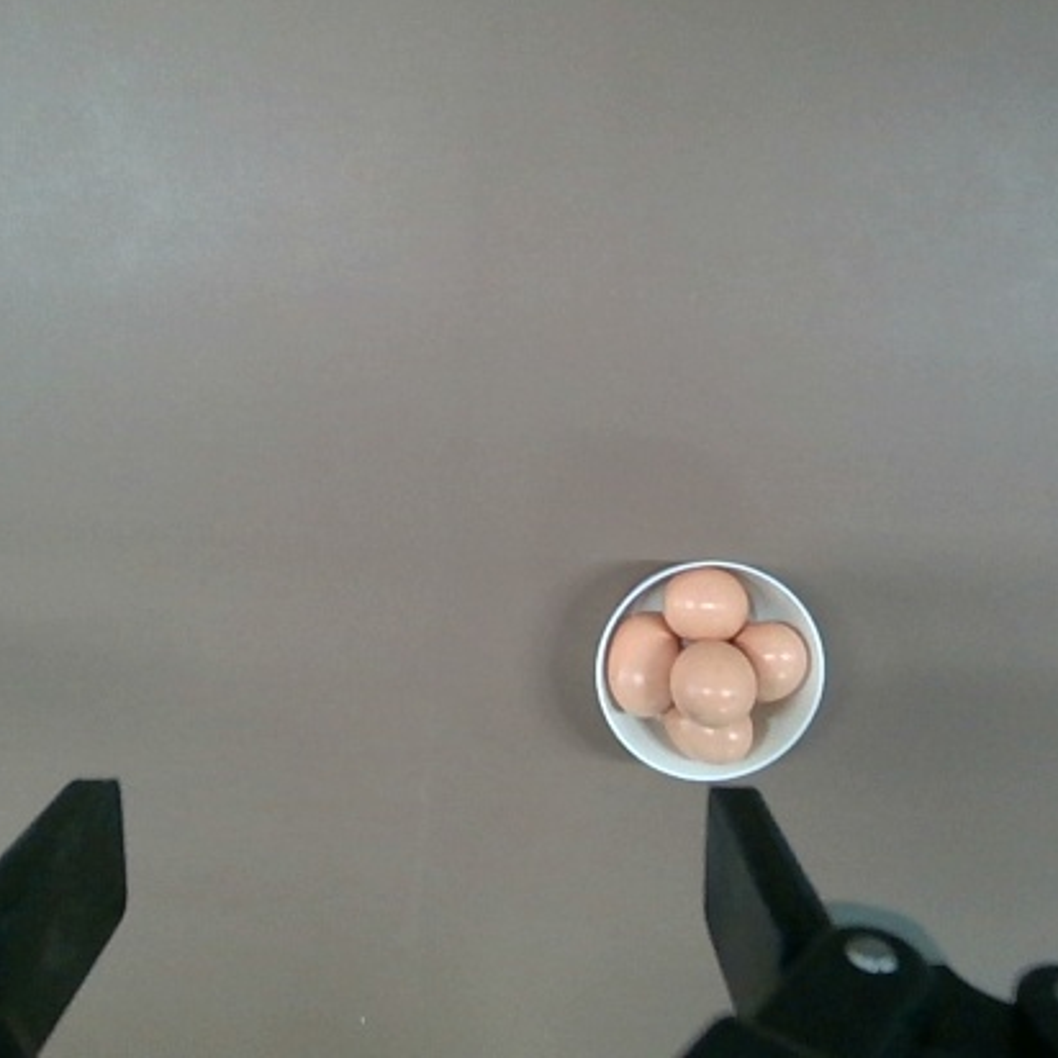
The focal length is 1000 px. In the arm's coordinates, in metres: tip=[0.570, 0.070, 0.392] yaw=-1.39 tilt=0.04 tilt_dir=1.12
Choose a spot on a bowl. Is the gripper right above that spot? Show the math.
Bowl: at (776, 602)
Going straight down, the gripper lands at: (488, 490)
Error right in the image ≈ 0.153 m
Error up in the image ≈ -0.057 m
Image right, in the arm's axes = (cos(yaw), sin(yaw)) = (cos(-1.39), sin(-1.39)) = (0.180, -0.984)
Image up, in the arm's axes = (-sin(yaw), cos(yaw)) = (0.984, 0.180)
Move = error right · image right + error up · image up = 0.153 · (0.180, -0.984) + (-0.057) · (0.984, 0.180) = (-0.029, -0.161) m
Goal = tip + move = (0.570, 0.070) + (-0.029, -0.161) = (0.541, -0.091) m
Distance to move = √((-0.029)² + (-0.161)²) = 0.164 m
Lined up (within 0.02 m)? 0.164 ≥ 0.02, so no
